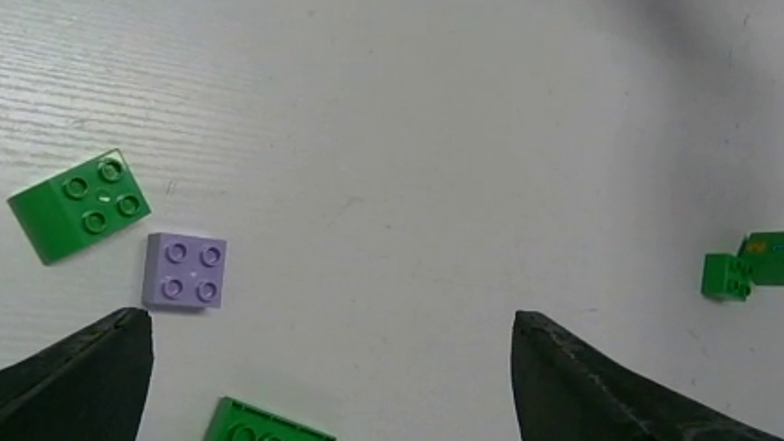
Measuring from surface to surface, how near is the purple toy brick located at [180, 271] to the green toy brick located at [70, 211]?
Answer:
11mm
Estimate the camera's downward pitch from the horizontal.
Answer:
55 degrees
